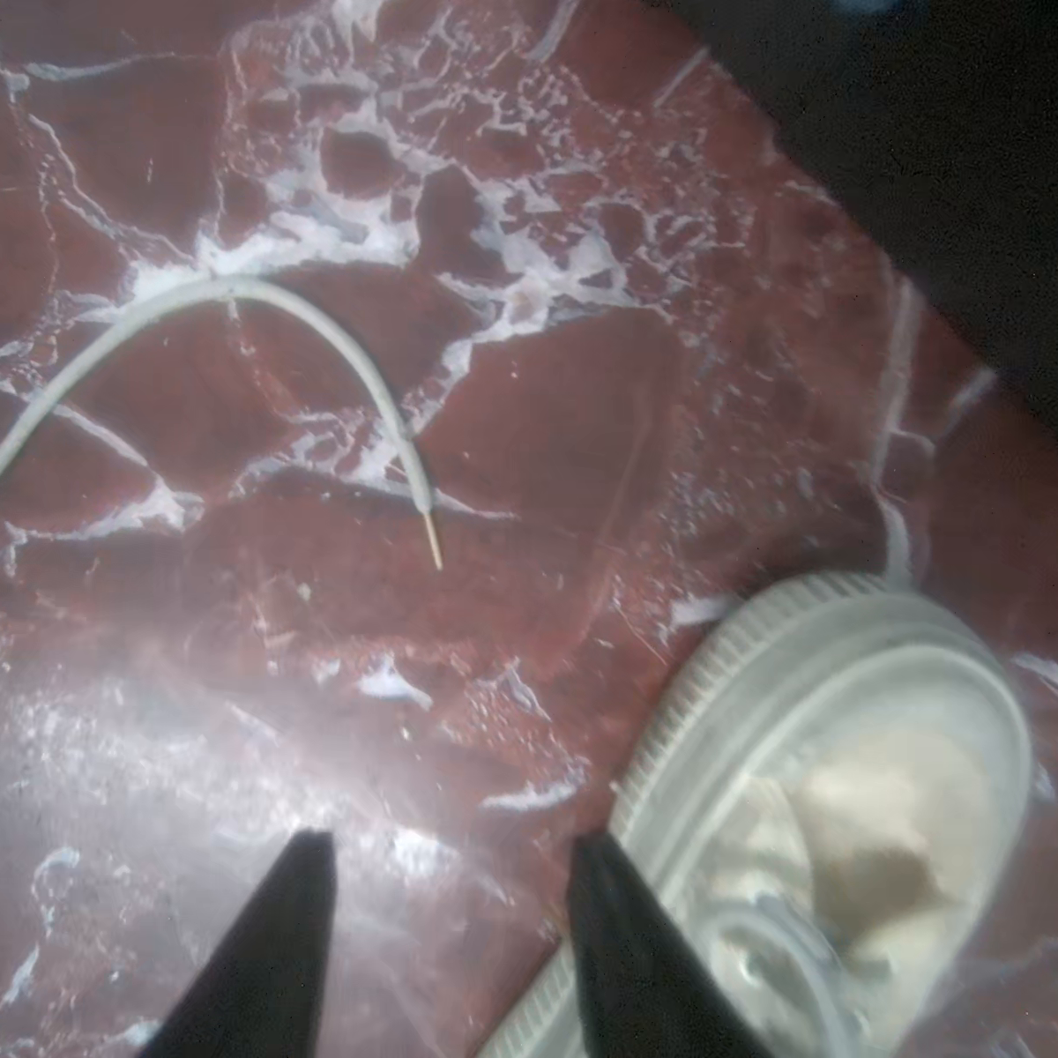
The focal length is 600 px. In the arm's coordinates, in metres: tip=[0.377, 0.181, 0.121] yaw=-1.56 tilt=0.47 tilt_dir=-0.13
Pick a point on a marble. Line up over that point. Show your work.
Marble: at (75, 733)
Going straight down, the gripper lands at: (430, 681)
Offset right in the picture ~ -0.118 m
Offset up in the picture ~ -0.017 m
Picture right, in the arm's axes = (cos(yaw), sin(yaw)) = (cos(-1.56), sin(-1.56)) = (0.011, -1.000)
Picture up, in the arm's axes = (-sin(yaw), cos(yaw)) = (1.000, 0.011)
Move = offset right * picture right + offset up * picture up = -0.118 * (0.011, -1.000) + (-0.017) * (1.000, 0.011) = (-0.018, 0.118) m
Goal = tip + move = (0.377, 0.181) + (-0.018, 0.118) = (0.359, 0.299) m
Length of the move = sqrt((-0.018)**2 + 0.118**2) = 0.119 m
Lined up to begin with (within 0.02 m)? 0.119 >= 0.02, so no
